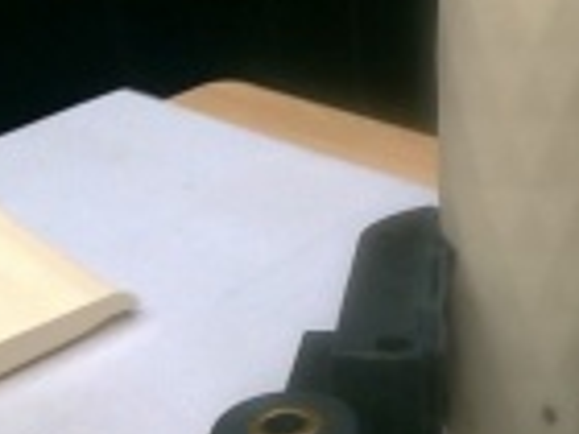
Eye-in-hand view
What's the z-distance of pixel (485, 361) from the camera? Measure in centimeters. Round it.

9 cm

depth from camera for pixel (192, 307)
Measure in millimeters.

458 mm

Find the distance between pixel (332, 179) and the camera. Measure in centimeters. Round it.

57 cm

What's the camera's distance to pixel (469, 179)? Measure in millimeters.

91 mm

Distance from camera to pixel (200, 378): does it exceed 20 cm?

yes

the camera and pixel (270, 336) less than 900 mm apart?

yes

